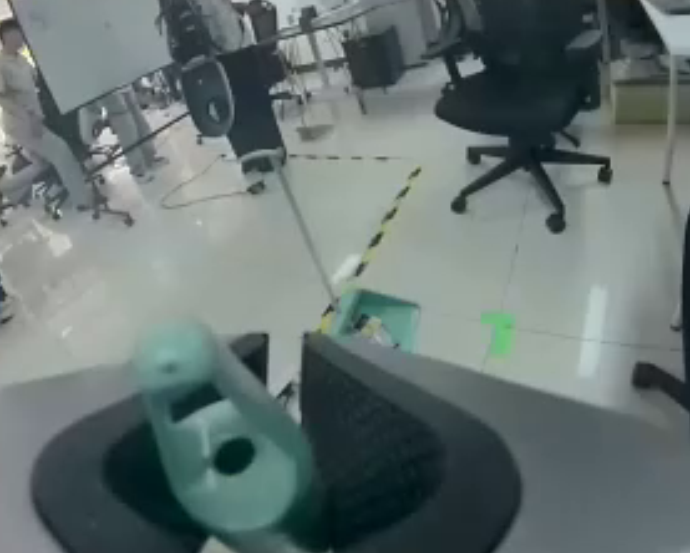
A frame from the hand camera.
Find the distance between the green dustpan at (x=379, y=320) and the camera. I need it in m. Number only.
1.28
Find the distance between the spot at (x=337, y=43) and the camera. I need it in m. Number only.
3.93
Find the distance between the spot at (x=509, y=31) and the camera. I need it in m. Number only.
1.33
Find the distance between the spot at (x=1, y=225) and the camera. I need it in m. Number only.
3.11
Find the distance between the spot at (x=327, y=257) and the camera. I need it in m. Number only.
1.60
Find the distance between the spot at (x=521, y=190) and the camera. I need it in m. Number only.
1.57
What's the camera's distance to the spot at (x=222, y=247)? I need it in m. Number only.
1.84
